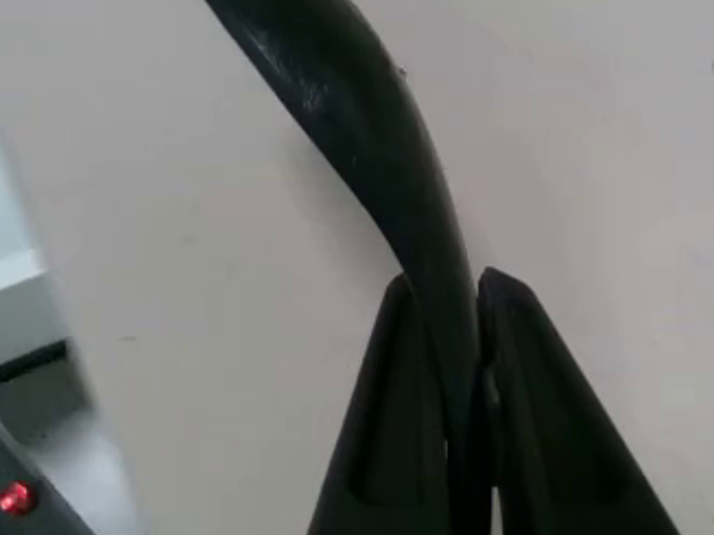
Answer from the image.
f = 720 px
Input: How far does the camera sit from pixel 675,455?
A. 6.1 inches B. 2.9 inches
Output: A. 6.1 inches
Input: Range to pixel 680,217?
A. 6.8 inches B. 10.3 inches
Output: A. 6.8 inches
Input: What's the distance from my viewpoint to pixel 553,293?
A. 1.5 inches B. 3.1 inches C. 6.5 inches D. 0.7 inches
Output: C. 6.5 inches
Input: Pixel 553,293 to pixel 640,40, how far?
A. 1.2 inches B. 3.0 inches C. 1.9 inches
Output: B. 3.0 inches
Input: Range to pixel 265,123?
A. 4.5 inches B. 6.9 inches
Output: B. 6.9 inches
